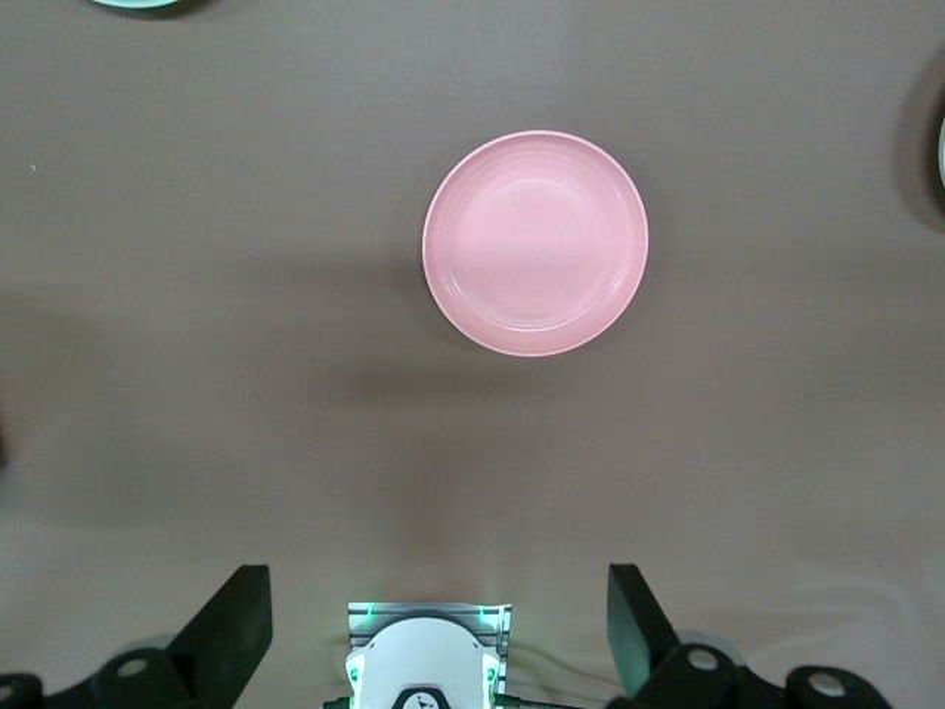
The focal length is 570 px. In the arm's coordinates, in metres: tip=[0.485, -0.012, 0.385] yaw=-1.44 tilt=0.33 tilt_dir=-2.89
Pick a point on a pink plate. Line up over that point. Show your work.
Pink plate: pixel (536, 222)
Going straight down, the gripper lands at: (445, 259)
Offset right in the picture ≈ 0.082 m
Offset up in the picture ≈ 0.028 m
Picture right, in the arm's axes = (cos(yaw), sin(yaw)) = (cos(-1.44), sin(-1.44)) = (0.130, -0.991)
Picture up, in the arm's axes = (-sin(yaw), cos(yaw)) = (0.991, 0.130)
Move = offset right × picture right + offset up × picture up = 0.082 × (0.130, -0.991) + 0.028 × (0.991, 0.130) = (0.038, -0.078) m
Target = tip + move = (0.485, -0.012) + (0.038, -0.078) = (0.523, -0.090) m
Length of the move = √(0.038² + (-0.078)²) = 0.087 m
Lined up already (within 0.02 m)? 0.087 ≥ 0.02, so no
